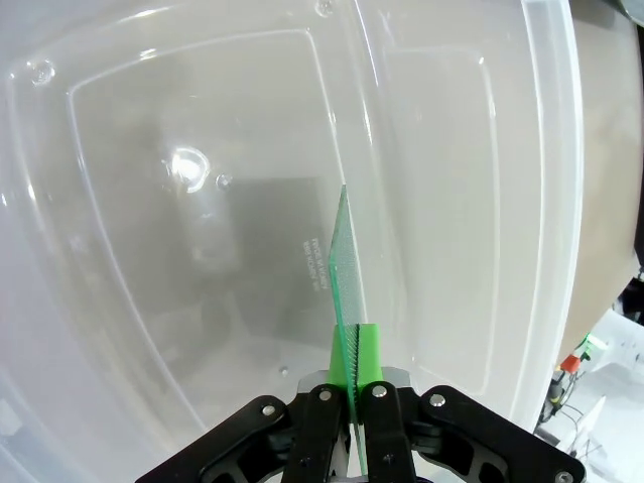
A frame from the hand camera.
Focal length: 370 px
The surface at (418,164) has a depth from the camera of 19 cm.
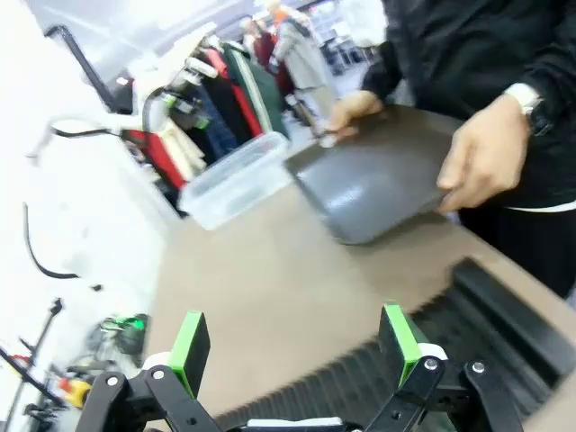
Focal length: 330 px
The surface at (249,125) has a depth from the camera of 188 cm.
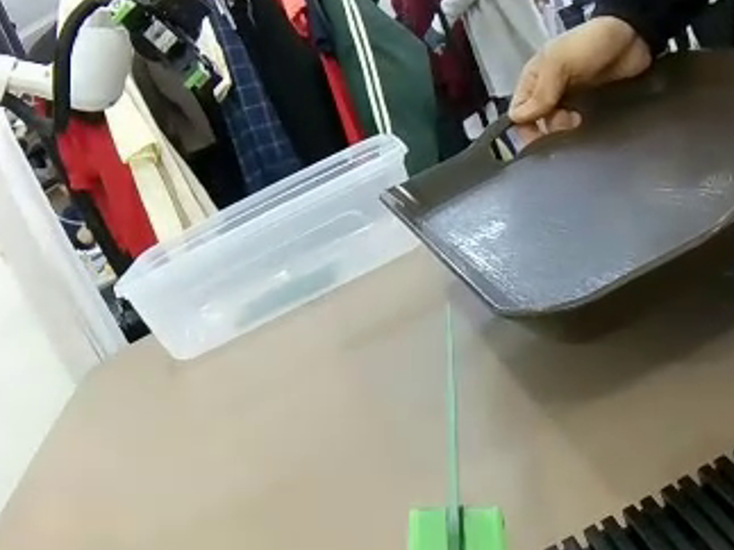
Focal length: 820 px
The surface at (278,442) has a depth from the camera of 53 cm.
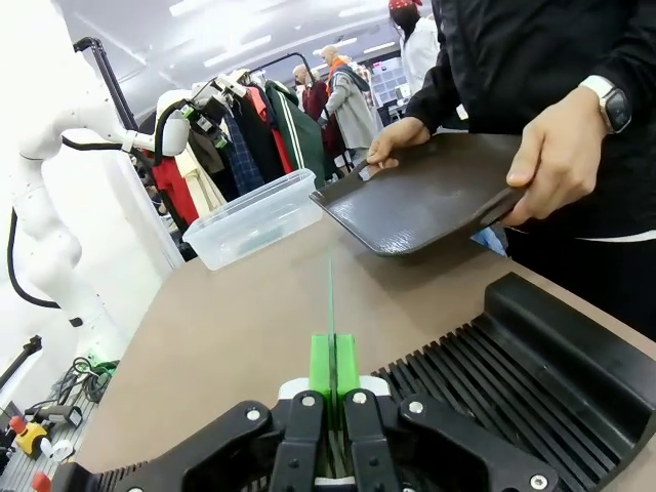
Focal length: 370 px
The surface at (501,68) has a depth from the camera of 41 cm.
